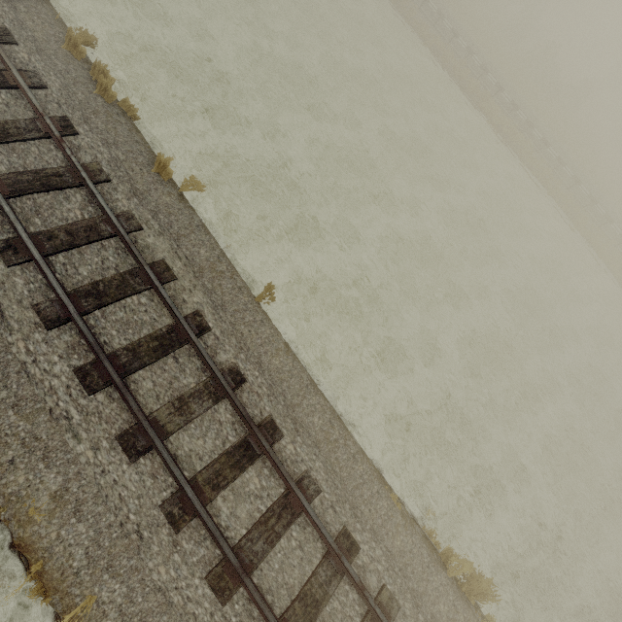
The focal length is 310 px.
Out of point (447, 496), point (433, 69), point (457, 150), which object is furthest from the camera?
point (433, 69)

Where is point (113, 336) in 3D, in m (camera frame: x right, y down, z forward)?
(-3.84, 0.50, 6.04)

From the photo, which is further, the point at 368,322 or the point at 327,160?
the point at 327,160

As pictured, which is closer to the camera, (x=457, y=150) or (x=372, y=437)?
(x=372, y=437)

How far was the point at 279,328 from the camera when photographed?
354 inches

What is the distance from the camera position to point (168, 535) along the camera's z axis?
17.2 feet

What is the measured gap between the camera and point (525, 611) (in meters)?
8.93

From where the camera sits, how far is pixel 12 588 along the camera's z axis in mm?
5051

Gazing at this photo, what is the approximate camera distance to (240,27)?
1465 cm

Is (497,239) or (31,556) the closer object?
(31,556)

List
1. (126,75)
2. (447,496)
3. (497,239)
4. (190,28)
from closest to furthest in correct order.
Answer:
(447,496), (126,75), (190,28), (497,239)

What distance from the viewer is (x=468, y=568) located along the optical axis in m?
7.59

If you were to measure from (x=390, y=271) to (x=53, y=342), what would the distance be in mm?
10745

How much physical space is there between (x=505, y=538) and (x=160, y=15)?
22.6 metres

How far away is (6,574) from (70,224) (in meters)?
6.13

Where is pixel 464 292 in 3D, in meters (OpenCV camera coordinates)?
(7.01, -0.87, 14.25)

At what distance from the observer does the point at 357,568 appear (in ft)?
21.0

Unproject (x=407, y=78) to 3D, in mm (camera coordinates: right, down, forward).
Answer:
(6583, -15846, 21172)

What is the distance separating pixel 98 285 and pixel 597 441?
19.7 m
